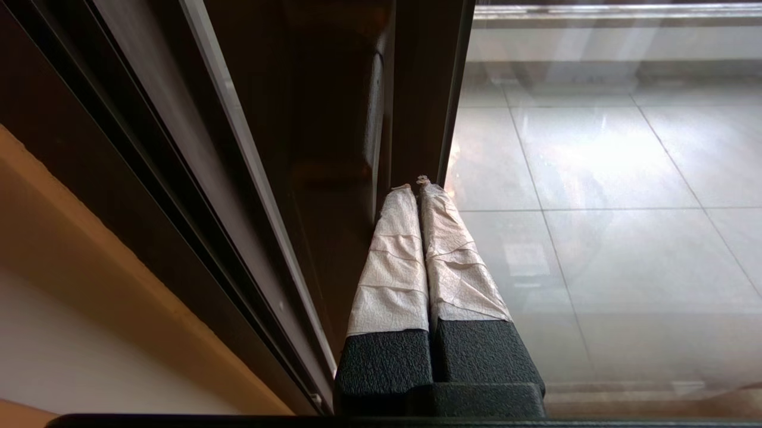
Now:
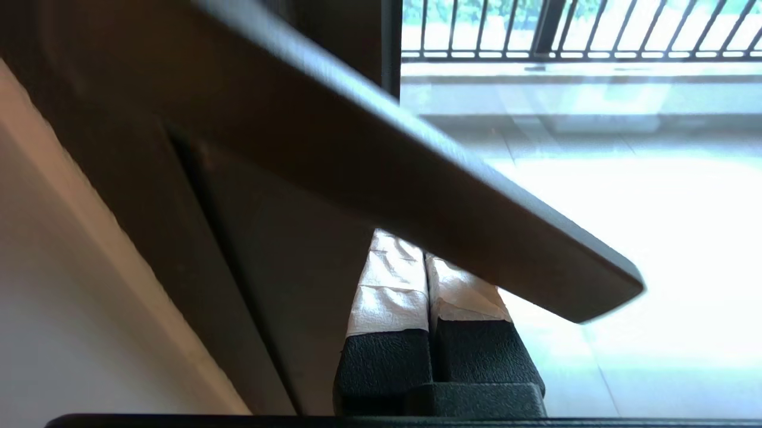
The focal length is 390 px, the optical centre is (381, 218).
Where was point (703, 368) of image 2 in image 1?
[669, 311]
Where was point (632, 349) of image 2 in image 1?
[605, 295]
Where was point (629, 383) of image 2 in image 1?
[599, 325]
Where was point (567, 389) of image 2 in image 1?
[541, 330]
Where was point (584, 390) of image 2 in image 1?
[558, 331]
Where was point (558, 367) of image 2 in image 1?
[535, 311]
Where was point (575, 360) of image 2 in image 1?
[551, 305]
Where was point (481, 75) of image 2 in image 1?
[476, 20]
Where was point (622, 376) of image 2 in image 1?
[594, 319]
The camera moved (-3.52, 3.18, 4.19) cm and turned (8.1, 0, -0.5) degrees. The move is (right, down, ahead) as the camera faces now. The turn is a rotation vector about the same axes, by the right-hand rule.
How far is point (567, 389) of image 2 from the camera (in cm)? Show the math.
In image 1: (541, 330)
Lens distortion: small
Corrected for the turn = (541, 330) rotated by (-8.1, 0, 0.5) degrees = (548, 394)
Shift in x = 548 - 567 = -19 px
Pixels from centre = 548 - 381 = 167 px
Depth = (focal length * move right - pixels from centre * move ahead) / shift = (390 * (-3.52) - 167 * 4.19) / (-19) = (-1372.8 - 699.73) / (-19) = -2072.53 / (-19) = 109.1 cm
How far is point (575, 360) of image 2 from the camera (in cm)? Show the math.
In image 1: (551, 305)
Lens distortion: small
Corrected for the turn = (551, 305) rotated by (-8.1, 0, 0.5) degrees = (557, 367)
Shift in x = 557 - 575 = -18 px
Pixels from centre = 557 - 381 = 176 px
Depth = (focal length * move right - pixels from centre * move ahead) / shift = (390 * (-3.52) - 176 * 4.19) / (-18) = (-1372.8 - 737.44) / (-18) = -2110.24 / (-18) = 117.2 cm
